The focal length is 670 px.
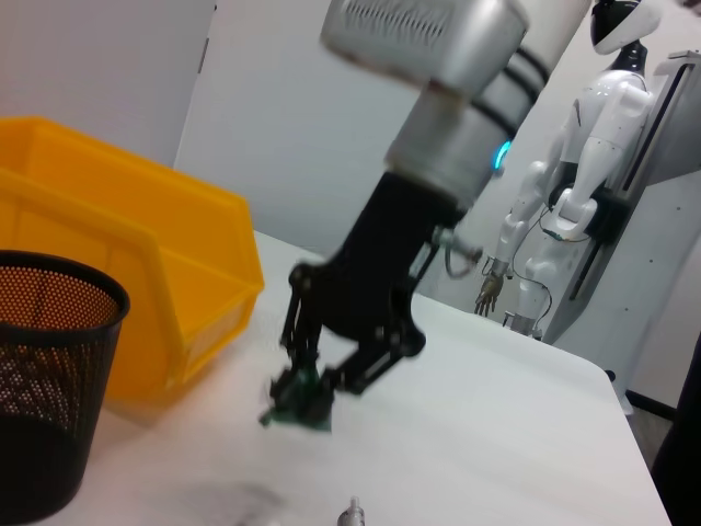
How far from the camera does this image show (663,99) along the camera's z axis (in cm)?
185.1

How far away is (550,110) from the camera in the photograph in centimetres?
237.1

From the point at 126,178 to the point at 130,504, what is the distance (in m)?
0.259

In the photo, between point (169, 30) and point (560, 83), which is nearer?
point (169, 30)

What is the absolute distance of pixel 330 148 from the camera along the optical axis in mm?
884

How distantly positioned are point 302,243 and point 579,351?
1414 mm

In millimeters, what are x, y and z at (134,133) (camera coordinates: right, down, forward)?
(-234, -148, 752)

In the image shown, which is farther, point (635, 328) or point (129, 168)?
point (635, 328)

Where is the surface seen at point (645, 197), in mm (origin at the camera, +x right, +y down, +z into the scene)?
(857, -192, 1909)

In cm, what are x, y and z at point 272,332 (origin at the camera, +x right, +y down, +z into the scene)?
(-6.3, 6.0, 59.2)

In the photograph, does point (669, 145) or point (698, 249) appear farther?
point (698, 249)

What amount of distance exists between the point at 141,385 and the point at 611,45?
1.851 metres

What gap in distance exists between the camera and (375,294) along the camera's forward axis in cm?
35.1

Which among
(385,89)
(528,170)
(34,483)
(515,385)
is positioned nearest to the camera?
(34,483)

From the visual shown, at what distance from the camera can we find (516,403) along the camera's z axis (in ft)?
2.040

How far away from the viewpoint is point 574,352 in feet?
6.763

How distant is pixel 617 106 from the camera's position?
1762mm

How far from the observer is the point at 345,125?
87.4cm

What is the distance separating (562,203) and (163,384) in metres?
1.617

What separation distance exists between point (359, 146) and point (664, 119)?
4.267 feet

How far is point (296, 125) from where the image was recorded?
0.874 meters

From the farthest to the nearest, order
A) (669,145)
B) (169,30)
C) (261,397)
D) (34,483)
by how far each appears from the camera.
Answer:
(669,145) → (169,30) → (261,397) → (34,483)

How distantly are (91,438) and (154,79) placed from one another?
1.690ft
